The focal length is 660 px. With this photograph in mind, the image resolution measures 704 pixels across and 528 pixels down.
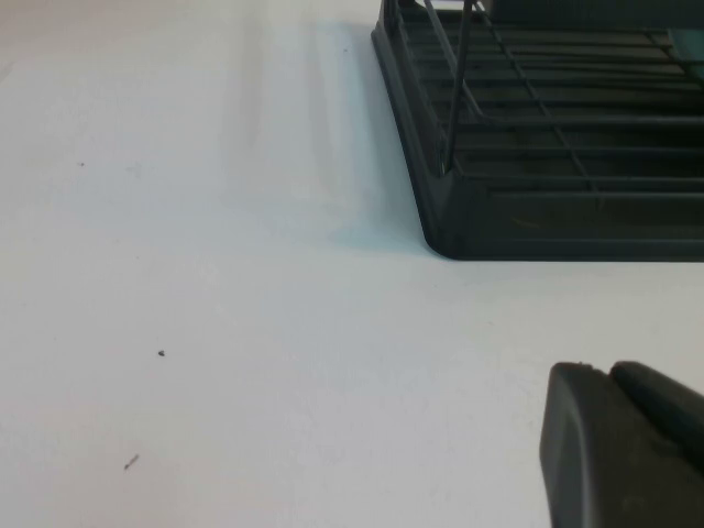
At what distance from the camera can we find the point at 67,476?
0.246 meters

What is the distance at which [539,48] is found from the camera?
496 mm

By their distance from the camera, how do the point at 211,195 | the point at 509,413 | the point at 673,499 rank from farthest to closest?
the point at 211,195 > the point at 509,413 > the point at 673,499

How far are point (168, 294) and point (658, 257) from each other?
0.250 m

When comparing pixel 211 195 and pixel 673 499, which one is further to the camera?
pixel 211 195

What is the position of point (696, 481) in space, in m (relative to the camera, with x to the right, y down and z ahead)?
(0.040, 0.024, 0.076)

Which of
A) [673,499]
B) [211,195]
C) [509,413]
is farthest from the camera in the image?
[211,195]

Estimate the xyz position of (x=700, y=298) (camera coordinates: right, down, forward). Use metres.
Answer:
(0.174, 0.013, 0.329)

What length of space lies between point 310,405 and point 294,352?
0.029 m

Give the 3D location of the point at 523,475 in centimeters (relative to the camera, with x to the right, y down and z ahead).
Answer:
(6.6, 7.6, 25.1)

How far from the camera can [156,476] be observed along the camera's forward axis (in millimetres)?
247

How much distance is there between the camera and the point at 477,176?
12.40 inches

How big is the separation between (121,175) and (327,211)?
0.402 ft

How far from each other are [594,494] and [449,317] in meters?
0.242

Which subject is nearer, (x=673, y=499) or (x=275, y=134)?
(x=673, y=499)

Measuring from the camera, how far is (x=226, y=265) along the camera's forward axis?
0.335 m

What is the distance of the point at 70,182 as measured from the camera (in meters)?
0.382

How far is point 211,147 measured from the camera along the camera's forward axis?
412 mm

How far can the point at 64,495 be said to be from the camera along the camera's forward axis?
240 mm

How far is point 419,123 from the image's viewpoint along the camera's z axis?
0.384 meters

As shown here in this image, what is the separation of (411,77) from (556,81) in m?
0.112

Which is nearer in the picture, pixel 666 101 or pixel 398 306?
pixel 398 306
